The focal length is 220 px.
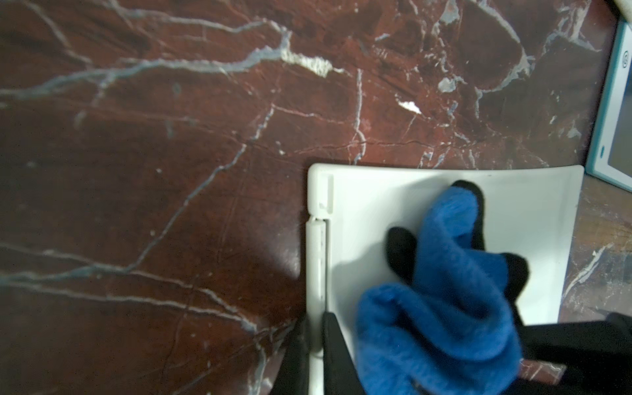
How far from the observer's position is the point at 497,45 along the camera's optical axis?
128 mm

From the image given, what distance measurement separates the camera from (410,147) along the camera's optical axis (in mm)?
110

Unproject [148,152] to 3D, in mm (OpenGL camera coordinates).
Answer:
(-51, 13, -67)

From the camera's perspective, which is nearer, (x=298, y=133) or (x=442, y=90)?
(x=298, y=133)

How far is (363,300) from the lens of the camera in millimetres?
87

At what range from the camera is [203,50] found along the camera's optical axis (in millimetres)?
70

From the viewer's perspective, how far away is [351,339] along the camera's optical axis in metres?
0.106

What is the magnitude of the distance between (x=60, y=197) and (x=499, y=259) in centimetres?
16.0

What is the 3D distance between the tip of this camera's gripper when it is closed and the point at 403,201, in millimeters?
66

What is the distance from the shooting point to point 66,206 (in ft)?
0.202

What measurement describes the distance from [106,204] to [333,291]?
85 mm

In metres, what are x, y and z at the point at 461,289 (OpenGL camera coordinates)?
(0.051, -0.031, -0.078)

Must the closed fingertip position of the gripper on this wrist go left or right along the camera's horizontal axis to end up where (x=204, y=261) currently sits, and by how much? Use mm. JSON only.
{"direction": "left", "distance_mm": 39}

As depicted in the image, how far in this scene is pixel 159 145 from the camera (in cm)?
6.8

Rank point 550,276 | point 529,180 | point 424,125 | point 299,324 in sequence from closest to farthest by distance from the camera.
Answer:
1. point 299,324
2. point 424,125
3. point 529,180
4. point 550,276

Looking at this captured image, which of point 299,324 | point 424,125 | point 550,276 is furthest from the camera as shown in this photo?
point 550,276

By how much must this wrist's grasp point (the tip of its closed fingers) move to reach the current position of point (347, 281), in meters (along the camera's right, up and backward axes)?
(0.014, 0.014, -0.006)

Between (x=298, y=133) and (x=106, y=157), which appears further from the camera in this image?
(x=298, y=133)

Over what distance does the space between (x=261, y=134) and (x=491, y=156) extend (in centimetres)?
14.3

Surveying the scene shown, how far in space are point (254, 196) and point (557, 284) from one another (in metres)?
0.276

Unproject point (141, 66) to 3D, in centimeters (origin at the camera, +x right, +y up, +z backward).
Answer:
(-5.1, 3.5, -6.4)

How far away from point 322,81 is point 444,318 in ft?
0.304

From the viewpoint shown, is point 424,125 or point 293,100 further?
point 424,125

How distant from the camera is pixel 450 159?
0.405ft

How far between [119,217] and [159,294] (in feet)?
0.087

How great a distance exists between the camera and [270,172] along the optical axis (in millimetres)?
83

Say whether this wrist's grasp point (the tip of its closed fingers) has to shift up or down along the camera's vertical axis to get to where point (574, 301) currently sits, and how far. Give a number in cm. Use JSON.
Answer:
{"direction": "down", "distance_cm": 4.9}
